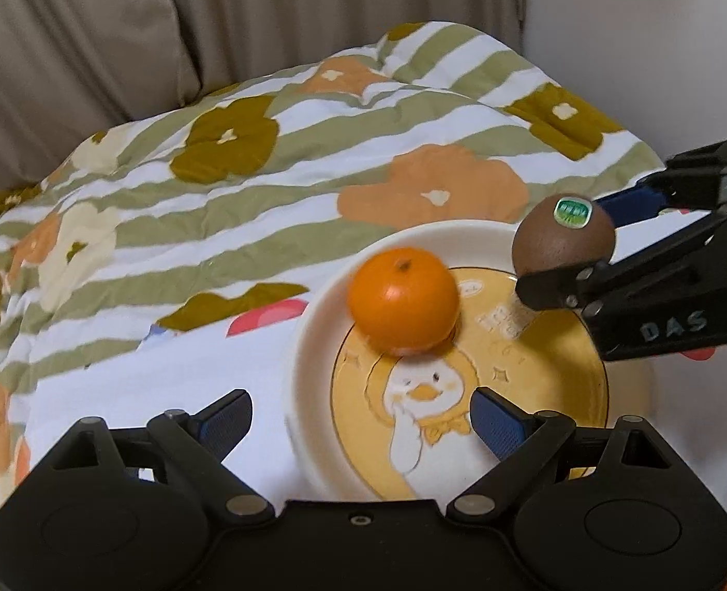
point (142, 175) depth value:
73 centimeters
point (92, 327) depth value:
53 centimeters
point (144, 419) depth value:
22 centimeters
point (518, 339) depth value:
21 centimeters
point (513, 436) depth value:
11 centimeters
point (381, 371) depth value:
22 centimeters
